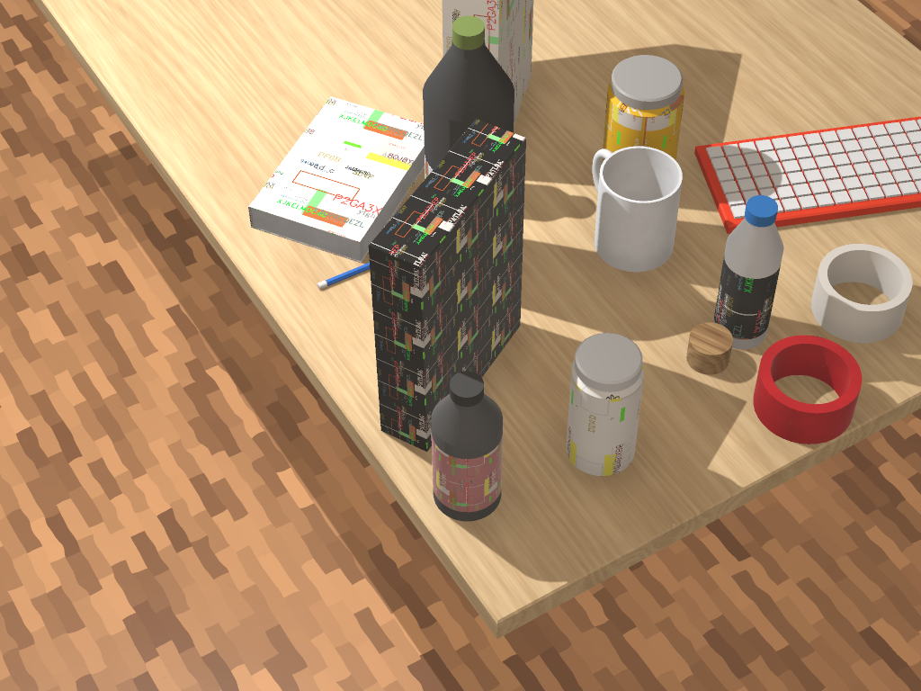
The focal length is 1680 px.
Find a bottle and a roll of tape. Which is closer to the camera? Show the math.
Bottle: pixel (467, 450), depth ≈ 148.1 cm
Roll of tape: pixel (871, 273), depth ≈ 174.4 cm
Compare the depths: 148.1 < 174.4
Answer: bottle
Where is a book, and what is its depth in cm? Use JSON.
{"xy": [342, 179], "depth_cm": 181.9}
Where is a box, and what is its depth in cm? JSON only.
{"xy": [448, 278], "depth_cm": 148.8}
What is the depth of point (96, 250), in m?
2.775
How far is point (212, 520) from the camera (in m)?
2.420
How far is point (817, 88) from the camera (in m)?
1.961
